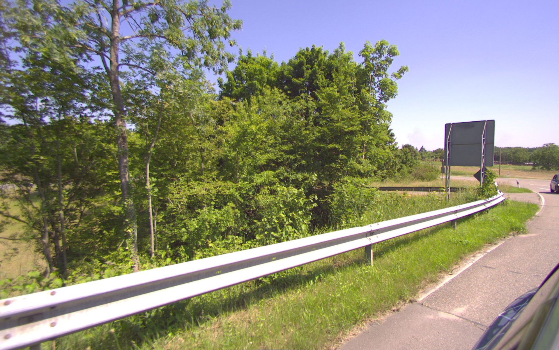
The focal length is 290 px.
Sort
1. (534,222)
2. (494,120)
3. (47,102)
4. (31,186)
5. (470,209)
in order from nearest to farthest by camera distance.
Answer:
(47,102) < (470,209) < (31,186) < (534,222) < (494,120)

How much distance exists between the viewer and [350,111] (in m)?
15.0

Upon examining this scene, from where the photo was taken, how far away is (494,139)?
1285cm

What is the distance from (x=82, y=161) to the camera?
27.5 ft

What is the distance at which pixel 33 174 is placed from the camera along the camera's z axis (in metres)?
7.60

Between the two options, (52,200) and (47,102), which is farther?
(52,200)

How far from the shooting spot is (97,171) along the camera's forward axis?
778 cm

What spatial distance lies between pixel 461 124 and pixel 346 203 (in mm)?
8085

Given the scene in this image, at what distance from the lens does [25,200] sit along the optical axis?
773cm

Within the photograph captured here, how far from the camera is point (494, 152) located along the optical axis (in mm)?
12894

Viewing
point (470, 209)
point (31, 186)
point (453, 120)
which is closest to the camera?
point (470, 209)

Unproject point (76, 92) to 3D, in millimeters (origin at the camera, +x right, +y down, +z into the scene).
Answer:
(-5707, -2187, 8261)

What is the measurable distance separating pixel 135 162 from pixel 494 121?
14608mm

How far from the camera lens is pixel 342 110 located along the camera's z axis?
12.8 m

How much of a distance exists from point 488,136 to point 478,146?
0.57 meters

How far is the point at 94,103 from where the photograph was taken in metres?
8.37

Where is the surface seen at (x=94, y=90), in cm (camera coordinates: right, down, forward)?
(-471, -204, 752)

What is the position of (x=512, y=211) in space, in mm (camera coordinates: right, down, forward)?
(8020, 1309, 9790)

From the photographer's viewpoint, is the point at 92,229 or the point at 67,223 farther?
the point at 92,229

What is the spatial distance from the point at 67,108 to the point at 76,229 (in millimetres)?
3456

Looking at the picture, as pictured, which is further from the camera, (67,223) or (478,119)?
(478,119)

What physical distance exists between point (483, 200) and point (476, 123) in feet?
21.0

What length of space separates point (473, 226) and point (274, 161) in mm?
8353
